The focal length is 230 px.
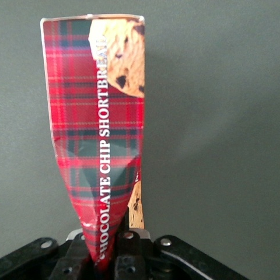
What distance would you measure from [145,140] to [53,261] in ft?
0.360

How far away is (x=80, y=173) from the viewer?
0.089 m

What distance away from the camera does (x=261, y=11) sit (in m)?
0.182

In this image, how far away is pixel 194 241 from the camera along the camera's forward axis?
206mm

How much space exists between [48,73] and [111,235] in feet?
0.236

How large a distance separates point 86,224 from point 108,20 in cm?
8.1

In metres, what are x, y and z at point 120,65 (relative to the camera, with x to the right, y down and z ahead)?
(-0.007, -0.028, 0.085)

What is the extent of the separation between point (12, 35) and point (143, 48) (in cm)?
13.4

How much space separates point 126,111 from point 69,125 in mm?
23

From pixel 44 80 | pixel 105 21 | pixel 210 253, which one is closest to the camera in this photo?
pixel 105 21

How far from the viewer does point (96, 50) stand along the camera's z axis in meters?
0.083

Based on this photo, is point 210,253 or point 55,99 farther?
point 210,253

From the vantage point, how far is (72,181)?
0.089m

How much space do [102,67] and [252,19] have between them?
0.154 meters

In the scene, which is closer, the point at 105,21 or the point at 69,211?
the point at 105,21

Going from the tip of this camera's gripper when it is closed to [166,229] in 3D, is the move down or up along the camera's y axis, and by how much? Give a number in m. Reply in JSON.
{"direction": "down", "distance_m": 0.024}

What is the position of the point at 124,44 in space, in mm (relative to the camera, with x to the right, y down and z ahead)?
(-6, -35, 83)

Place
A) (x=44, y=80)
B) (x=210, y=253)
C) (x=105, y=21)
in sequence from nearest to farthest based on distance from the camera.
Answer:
1. (x=105, y=21)
2. (x=44, y=80)
3. (x=210, y=253)

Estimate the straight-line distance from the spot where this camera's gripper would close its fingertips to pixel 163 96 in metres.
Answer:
0.099

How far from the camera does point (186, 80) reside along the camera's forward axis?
0.590 feet

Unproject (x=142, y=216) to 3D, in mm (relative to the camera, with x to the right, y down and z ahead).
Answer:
(2, 65, 194)

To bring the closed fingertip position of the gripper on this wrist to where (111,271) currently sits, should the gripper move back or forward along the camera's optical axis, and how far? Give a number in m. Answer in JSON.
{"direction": "back", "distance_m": 0.058}

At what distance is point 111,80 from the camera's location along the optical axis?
0.085 metres

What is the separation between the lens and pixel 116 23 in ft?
0.269

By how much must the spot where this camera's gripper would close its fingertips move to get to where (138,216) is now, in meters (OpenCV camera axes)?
(0.020, 0.007, 0.021)

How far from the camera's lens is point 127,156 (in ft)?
0.294

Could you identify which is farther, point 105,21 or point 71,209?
point 71,209
